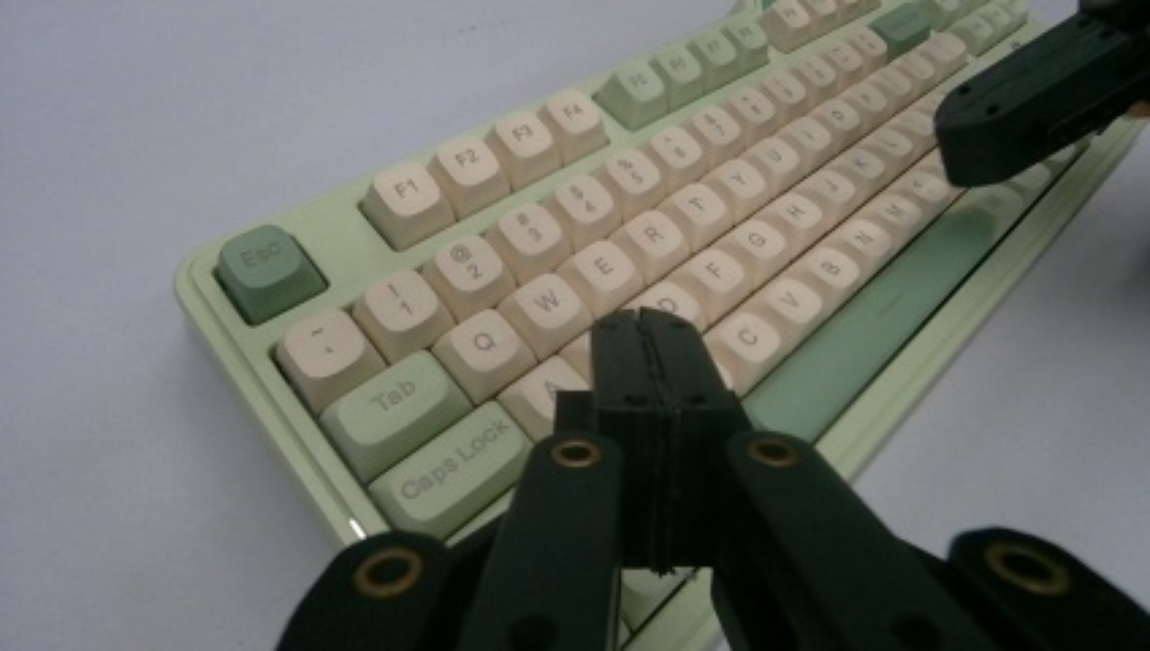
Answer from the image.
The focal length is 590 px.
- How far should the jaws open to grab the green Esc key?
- 1.9 cm
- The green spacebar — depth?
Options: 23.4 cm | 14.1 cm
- 14.1 cm
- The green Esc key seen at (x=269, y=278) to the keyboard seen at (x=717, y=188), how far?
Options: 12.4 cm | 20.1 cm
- 12.4 cm
